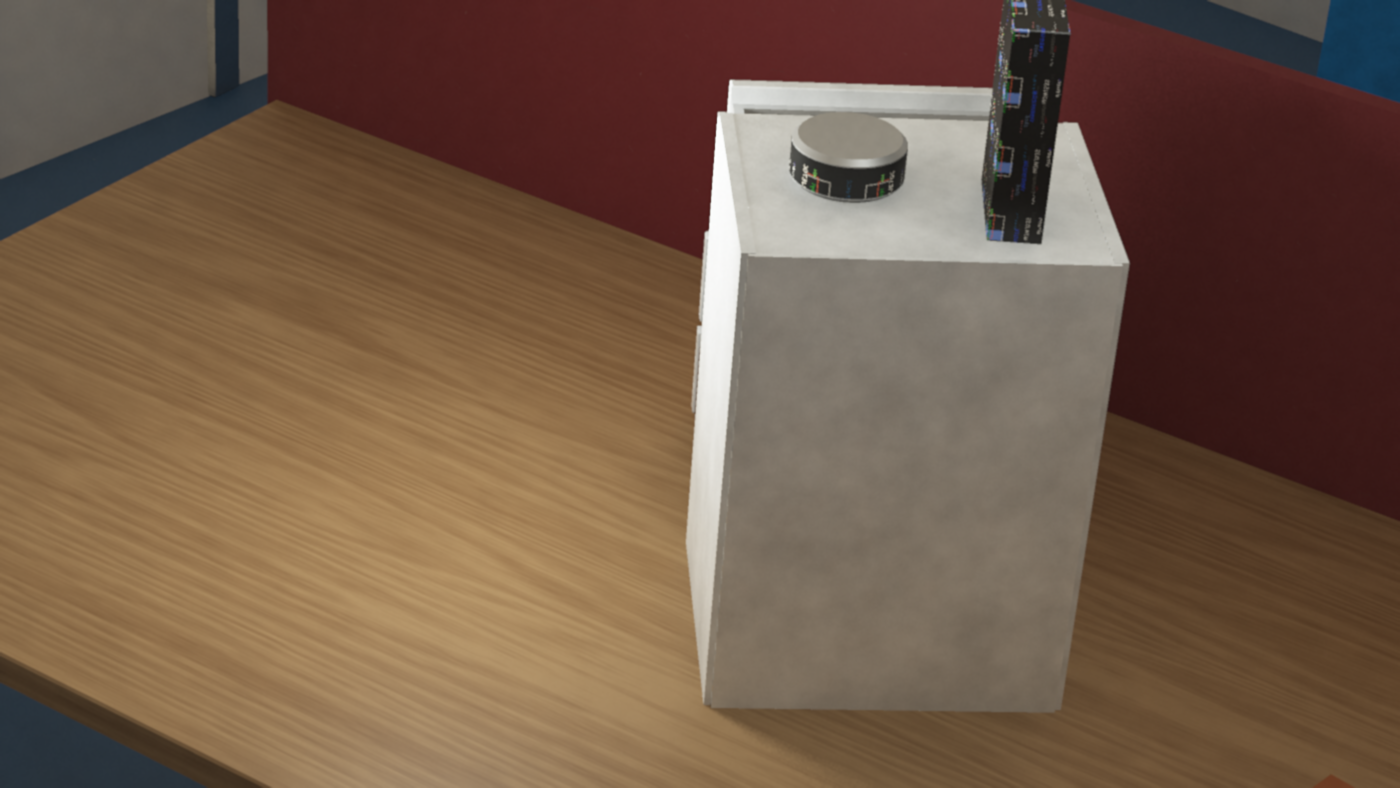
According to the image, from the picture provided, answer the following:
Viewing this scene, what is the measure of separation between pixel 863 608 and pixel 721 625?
107 millimetres

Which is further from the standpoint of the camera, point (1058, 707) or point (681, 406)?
point (681, 406)

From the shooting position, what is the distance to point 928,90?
250.0 cm

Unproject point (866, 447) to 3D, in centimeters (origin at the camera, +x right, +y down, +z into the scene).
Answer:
(12.1, 3.9, 231.0)

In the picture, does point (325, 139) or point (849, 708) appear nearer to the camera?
point (849, 708)

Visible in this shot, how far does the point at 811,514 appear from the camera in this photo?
2.337 metres

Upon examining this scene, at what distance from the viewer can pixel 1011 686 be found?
243.1 cm

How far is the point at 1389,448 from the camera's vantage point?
2.690m

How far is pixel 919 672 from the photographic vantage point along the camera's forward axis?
2.418m

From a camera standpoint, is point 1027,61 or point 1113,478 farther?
point 1113,478

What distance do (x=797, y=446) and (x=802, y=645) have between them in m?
0.178

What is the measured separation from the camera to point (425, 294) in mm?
2939

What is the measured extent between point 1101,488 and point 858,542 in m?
0.439

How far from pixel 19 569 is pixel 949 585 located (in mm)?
739

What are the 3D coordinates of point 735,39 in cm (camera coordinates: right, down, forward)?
(3.2, -32.3, 290.2)

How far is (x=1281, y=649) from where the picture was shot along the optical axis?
2.539 metres

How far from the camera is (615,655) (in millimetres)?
2473
